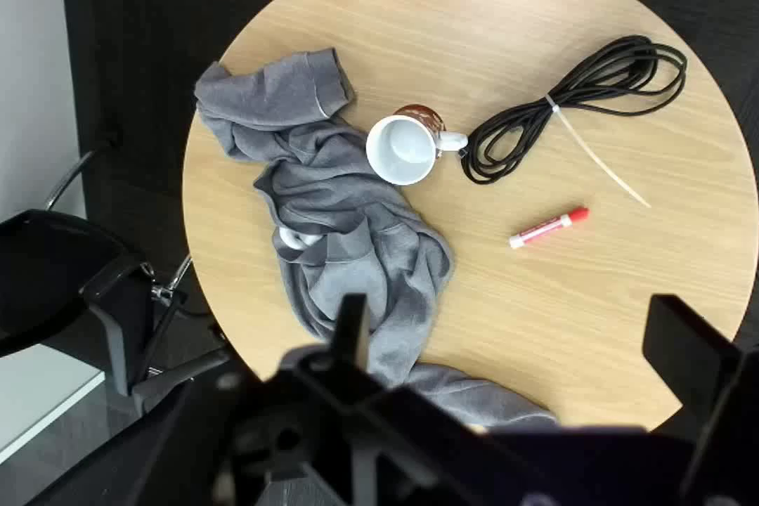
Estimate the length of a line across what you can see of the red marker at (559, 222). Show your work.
Real span ≈ 11.9 cm
Edge pixels: (509, 244), (588, 210)
Span in pixels = √((588 − 509)² + (244 − 210)²) = 86 px
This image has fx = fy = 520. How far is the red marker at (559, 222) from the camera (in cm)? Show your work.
Distance from the camera = focal length × real span / span in pixels = 520 × 11.9 / 86 = 72.0 cm
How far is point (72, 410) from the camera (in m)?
2.238
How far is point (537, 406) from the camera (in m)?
0.889
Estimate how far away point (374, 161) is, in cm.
69.9
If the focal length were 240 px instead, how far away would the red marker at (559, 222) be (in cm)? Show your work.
Distance from the camera = focal length × real span / span in pixels = 240 × 11.9 / 86 = 33.2 cm
